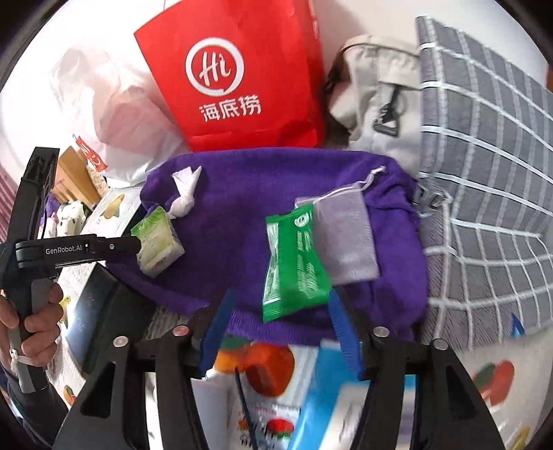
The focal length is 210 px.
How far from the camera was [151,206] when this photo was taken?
10.38 inches

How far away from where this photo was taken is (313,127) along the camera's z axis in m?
0.25

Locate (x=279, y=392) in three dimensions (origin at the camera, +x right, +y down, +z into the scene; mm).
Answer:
(-1, 129, 142)

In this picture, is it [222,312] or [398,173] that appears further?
[398,173]

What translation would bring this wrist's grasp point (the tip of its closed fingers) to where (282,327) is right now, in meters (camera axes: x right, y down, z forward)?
(0.000, 0.029, 0.012)

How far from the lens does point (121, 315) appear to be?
0.15 m

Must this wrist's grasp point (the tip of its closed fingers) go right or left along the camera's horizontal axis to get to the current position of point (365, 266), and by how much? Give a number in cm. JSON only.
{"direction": "right", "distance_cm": 7.2}

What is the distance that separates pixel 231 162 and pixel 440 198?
259 millimetres

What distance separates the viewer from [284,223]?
209 mm

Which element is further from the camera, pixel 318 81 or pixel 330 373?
pixel 318 81

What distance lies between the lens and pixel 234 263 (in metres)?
0.21

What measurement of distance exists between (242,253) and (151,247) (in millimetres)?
102

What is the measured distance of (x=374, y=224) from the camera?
0.632 feet

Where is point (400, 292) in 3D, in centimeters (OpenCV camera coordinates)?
(9.2, 4.4, 14.2)

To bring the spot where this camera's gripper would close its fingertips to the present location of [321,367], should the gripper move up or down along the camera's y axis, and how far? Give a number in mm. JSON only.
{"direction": "down", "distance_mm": 38}

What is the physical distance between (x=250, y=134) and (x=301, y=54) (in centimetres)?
13.6

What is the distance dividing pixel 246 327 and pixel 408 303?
0.12 meters

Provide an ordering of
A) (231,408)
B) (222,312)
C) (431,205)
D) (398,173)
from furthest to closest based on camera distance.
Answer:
(398,173)
(431,205)
(231,408)
(222,312)

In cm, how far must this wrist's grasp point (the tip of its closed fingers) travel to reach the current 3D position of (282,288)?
3.9

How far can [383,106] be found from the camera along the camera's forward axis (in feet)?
0.63

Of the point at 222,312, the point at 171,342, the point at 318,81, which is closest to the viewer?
the point at 171,342

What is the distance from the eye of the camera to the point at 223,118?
262 millimetres

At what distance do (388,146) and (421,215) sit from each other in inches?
3.77

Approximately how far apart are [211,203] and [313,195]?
132mm

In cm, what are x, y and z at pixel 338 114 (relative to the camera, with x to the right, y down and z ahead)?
(7.4, -15.6, 23.7)

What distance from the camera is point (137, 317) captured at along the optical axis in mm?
174
